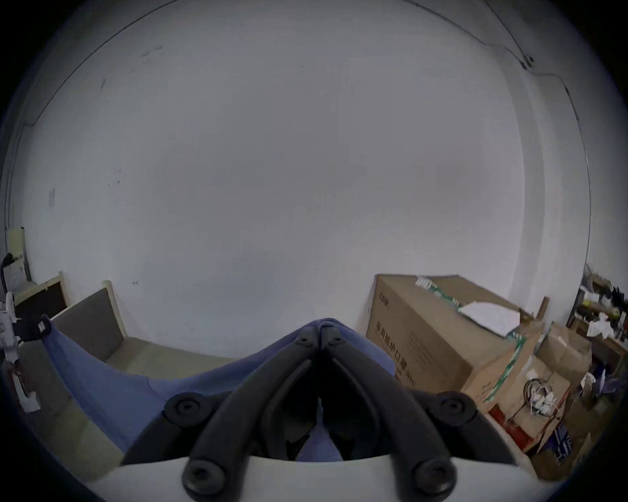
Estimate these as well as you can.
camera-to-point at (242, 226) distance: 745mm.
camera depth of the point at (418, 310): 514mm.
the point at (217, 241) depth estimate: 747mm.
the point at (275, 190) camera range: 727mm.
